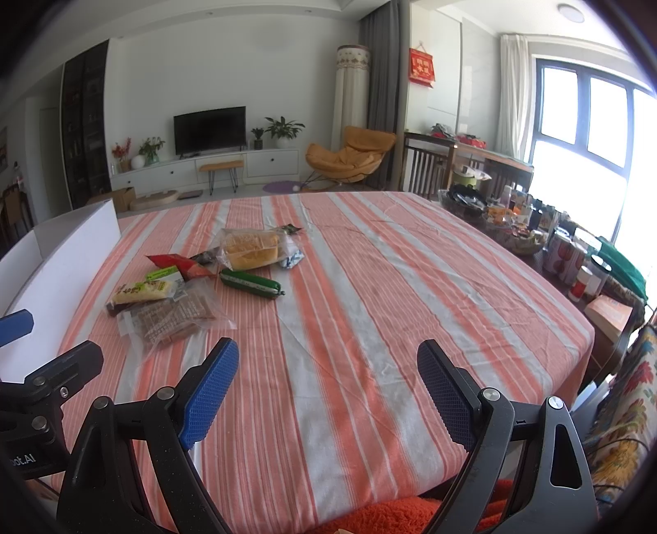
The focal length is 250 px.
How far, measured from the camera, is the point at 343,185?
2511 millimetres

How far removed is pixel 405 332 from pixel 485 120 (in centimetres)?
345.5

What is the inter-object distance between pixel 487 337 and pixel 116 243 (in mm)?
725

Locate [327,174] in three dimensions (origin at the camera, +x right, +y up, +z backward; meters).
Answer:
(0.019, 0.813, -2.008)

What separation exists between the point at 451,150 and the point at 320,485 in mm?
2140

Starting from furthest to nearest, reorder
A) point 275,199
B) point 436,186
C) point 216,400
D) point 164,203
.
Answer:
point 164,203, point 436,186, point 275,199, point 216,400

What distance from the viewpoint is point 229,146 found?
252.5cm

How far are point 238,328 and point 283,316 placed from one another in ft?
0.18

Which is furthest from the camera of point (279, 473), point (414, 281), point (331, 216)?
point (331, 216)

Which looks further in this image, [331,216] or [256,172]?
[256,172]

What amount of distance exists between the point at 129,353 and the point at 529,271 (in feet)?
2.29

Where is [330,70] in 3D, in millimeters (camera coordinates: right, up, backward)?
(67, 2434, -2337)

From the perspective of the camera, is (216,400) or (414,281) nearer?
(216,400)

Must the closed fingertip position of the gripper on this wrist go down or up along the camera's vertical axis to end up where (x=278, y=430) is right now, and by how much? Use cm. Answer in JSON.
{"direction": "down", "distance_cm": 9.5}

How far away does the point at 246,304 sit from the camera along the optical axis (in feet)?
1.02

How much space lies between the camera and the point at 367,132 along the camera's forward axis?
231.8 centimetres

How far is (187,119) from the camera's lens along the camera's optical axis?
2.17 meters

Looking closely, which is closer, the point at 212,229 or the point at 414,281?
the point at 414,281

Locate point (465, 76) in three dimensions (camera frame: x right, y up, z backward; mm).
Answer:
(1647, 2289, -1947)

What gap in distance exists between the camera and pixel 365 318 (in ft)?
0.98

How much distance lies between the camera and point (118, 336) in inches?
9.28

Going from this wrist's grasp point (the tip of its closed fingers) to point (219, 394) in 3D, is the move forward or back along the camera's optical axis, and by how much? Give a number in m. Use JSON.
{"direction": "back", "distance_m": 0.040}

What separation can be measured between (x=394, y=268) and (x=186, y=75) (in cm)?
319.1

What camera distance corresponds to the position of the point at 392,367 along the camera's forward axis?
0.779 feet

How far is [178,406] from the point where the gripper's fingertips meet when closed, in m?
0.08

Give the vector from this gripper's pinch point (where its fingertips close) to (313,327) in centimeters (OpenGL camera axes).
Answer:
(-1.4, -2.6, -15.5)

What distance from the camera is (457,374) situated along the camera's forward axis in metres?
0.08
